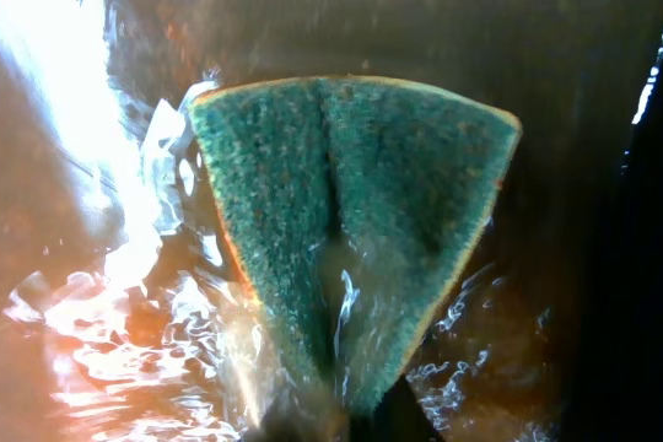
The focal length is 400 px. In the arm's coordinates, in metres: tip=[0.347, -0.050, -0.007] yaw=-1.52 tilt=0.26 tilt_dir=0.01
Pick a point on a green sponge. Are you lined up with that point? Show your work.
Green sponge: pixel (345, 195)
Spot straight below the gripper: (343, 357)
Gap right in the picture ≈ 0.000 m
Gap up in the picture ≈ 0.040 m
Picture right, in the arm's axes = (cos(yaw), sin(yaw)) = (cos(-1.52), sin(-1.52)) = (0.051, -0.999)
Picture up, in the arm's axes = (-sin(yaw), cos(yaw)) = (0.999, 0.051)
Move = gap right · picture right + gap up · picture up = 0.000 · (0.051, -0.999) + 0.040 · (0.999, 0.051) = (0.040, 0.002) m
Goal = tip + move = (0.347, -0.050) + (0.040, 0.002) = (0.387, -0.048) m
Length of the move = √(0.040² + 0.002²) = 0.040 m
Lined up (within 0.02 m)? 0.040 ≥ 0.02, so no
